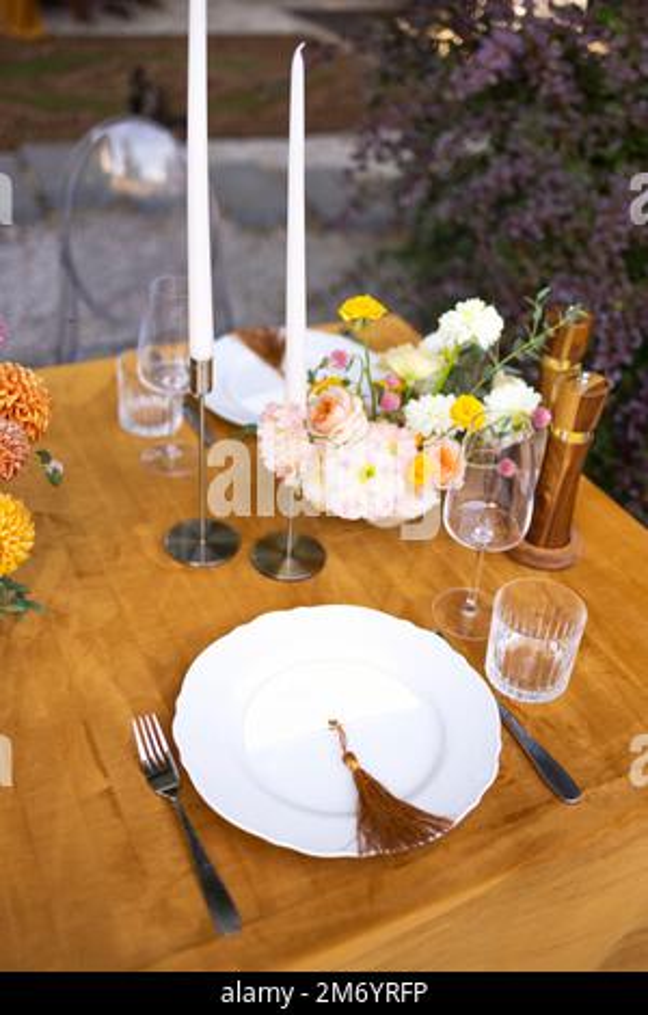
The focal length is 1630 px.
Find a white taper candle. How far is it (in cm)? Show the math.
Pixel: (294, 238)
Opposite edges: (294, 402), (303, 44)
Apparent span = sqrt((303 - 294)^2 + (402 - 44)^2) = 358 px
Actual span ≈ 29.4 cm
Distance from the camera = focal length * actual span / apparent span = 1630 * 29.4 / 358 = 133.9 cm
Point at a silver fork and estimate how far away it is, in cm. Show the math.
Pixel: (169, 791)
Opposite edges: (139, 715), (232, 931)
Apparent span = sqrt((232 - 139)^2 + (931 - 715)^2) = 235 px
Actual span ≈ 17.9 cm
Distance from the camera = focal length * actual span / apparent span = 1630 * 17.9 / 235 = 124.2 cm
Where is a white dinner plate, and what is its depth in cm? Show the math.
Pixel: (294, 707)
Opposite edges: (173, 728), (497, 720)
Apparent span = sqrt((497 - 173)^2 + (728 - 720)^2) = 324 px
Actual span ≈ 25.6 cm
Distance from the camera = focal length * actual span / apparent span = 1630 * 25.6 / 324 = 128.8 cm
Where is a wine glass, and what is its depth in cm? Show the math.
Pixel: (487, 517)
Opposite edges: (459, 635), (502, 422)
Apparent span = sqrt((502 - 459)^2 + (635 - 422)^2) = 217 px
Actual span ≈ 18.6 cm
Distance from the camera = focal length * actual span / apparent span = 1630 * 18.6 / 217 = 139.7 cm
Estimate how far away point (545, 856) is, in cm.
120.1
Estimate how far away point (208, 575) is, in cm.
144.4
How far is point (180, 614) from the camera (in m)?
1.40
